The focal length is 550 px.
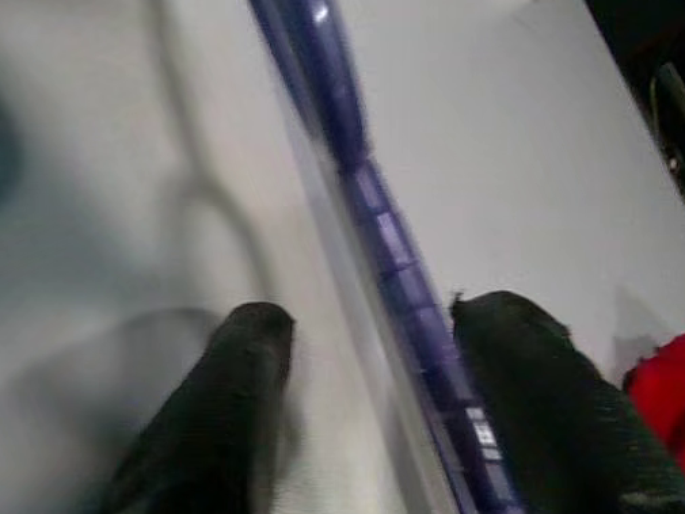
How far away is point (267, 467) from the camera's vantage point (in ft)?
0.249

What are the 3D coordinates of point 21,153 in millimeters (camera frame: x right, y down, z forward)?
(-57, -18, 95)

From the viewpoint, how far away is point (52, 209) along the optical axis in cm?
9.5

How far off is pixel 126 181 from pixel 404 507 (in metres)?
0.094

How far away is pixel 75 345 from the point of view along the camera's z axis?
0.288ft

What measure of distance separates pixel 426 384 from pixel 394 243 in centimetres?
4.0

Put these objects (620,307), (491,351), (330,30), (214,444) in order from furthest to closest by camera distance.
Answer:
(620,307) > (330,30) > (491,351) > (214,444)

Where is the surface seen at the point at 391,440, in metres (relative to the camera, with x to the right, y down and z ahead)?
(0.011, 0.044, 0.130)

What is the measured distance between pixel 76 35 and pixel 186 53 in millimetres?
28

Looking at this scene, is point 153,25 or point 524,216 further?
point 524,216

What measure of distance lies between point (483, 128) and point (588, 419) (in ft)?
0.686

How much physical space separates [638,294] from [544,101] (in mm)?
133

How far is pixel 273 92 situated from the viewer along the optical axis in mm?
153

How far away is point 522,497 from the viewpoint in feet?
0.238

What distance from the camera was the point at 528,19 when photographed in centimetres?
41.3

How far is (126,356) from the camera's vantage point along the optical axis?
93mm

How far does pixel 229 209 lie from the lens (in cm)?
12.5

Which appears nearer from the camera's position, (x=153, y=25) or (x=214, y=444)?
(x=214, y=444)

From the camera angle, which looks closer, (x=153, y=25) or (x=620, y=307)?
(x=153, y=25)

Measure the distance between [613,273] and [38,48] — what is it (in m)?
0.295

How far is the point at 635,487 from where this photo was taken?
5.8 cm

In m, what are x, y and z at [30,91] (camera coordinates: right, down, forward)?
(-0.059, -0.031, 0.101)

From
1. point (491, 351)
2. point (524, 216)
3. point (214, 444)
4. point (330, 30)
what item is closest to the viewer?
point (214, 444)
